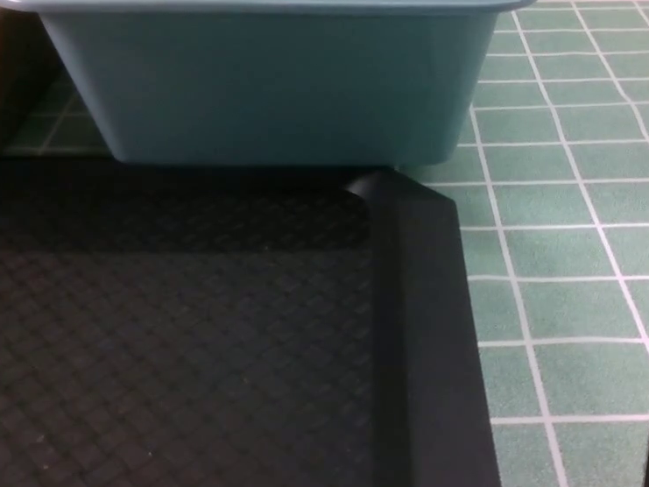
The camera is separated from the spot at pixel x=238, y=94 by 36.5 centimeters.
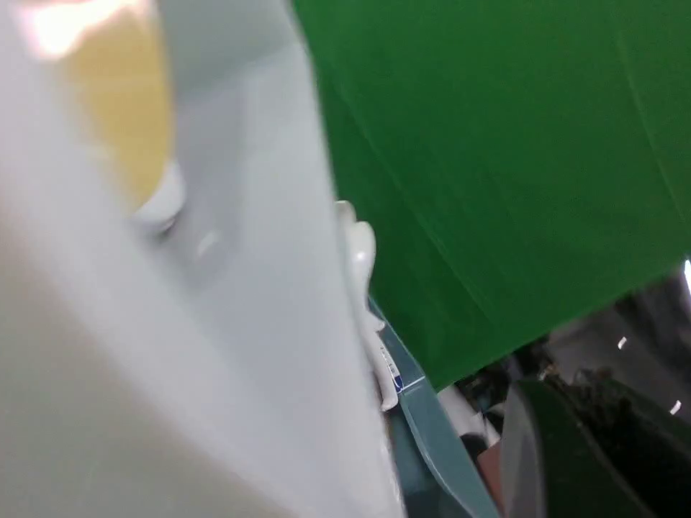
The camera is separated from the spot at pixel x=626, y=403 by 10.4 centimeters.
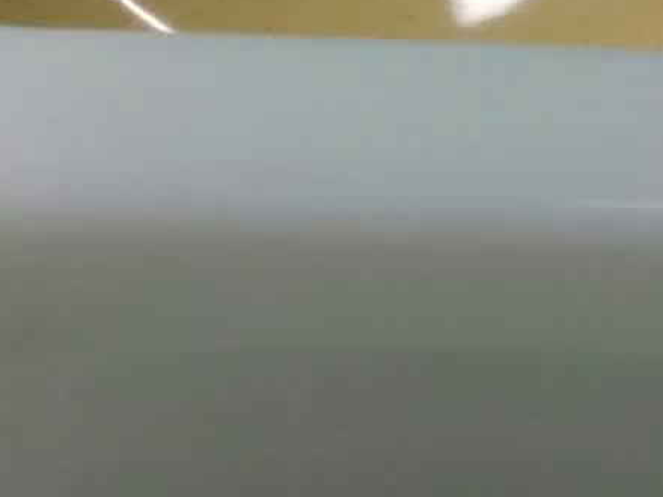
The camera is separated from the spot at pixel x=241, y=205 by 12.5 centimeters.
